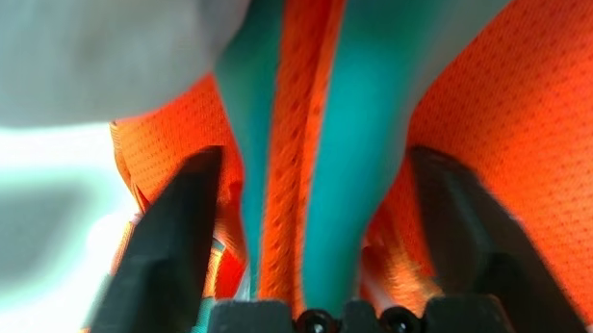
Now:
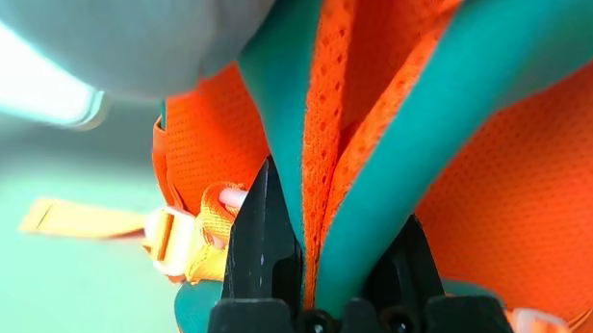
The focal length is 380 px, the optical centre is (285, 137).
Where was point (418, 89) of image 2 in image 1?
moved
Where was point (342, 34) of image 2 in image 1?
moved
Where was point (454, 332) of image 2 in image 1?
on the gripper
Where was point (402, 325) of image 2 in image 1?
on the gripper
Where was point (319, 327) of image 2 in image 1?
on the gripper
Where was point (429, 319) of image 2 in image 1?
on the gripper
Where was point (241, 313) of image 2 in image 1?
on the gripper
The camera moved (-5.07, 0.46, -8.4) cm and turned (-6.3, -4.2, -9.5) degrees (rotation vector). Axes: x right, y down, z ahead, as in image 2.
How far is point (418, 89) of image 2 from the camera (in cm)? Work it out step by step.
Same point in image 1: it moved, so can't triangulate
Depth ≈ 6.7 cm
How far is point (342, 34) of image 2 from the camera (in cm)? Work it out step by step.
Same point in image 1: it moved, so can't triangulate
Depth ≈ 7.2 cm
